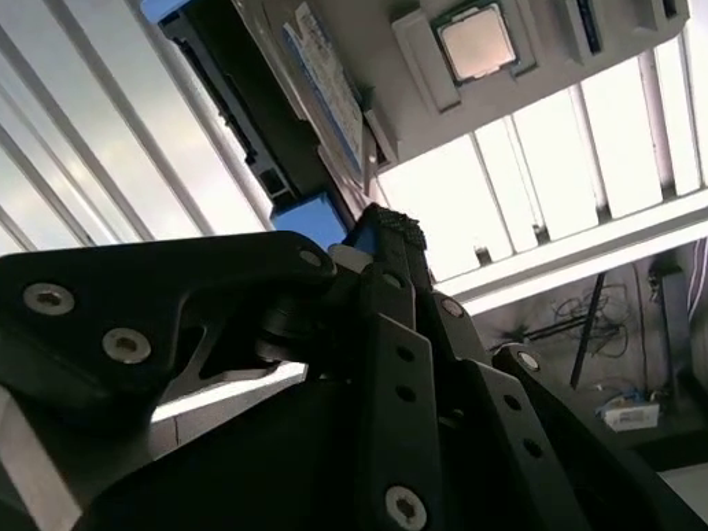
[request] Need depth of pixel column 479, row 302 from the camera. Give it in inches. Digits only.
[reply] 15.1
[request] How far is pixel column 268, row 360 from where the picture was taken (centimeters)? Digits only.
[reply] 10.7
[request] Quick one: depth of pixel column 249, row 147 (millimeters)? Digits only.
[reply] 167
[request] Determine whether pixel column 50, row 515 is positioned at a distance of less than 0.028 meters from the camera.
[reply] No.
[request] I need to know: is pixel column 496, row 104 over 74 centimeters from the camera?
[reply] No.
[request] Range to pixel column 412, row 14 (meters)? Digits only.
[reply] 0.271
